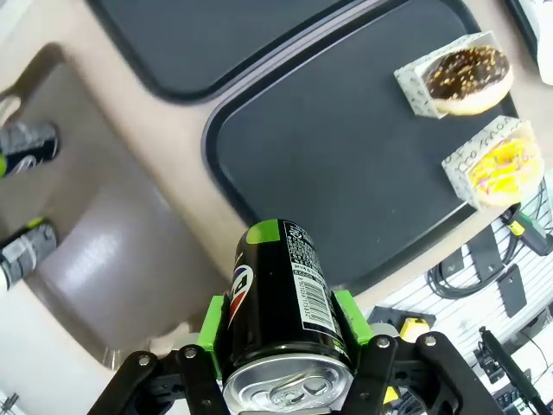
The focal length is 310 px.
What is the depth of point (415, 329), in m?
0.569
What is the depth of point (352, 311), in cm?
12.0
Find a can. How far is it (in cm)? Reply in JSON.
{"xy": [289, 363], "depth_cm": 9.2}
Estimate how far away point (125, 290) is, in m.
0.374
